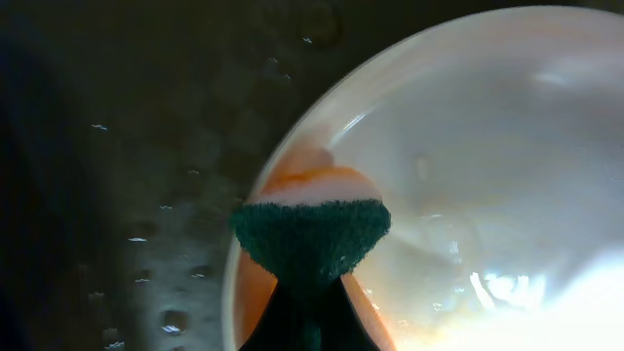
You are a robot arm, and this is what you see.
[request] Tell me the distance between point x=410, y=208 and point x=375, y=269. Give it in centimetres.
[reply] around 2.6 centimetres
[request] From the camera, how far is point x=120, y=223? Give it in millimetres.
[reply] around 111 millimetres
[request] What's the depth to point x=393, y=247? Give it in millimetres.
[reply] around 118 millimetres
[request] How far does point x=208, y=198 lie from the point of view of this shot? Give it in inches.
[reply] around 4.4 inches
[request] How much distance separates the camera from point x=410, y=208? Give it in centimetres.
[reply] around 11.8 centimetres
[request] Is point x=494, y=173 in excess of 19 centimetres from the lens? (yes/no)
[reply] no
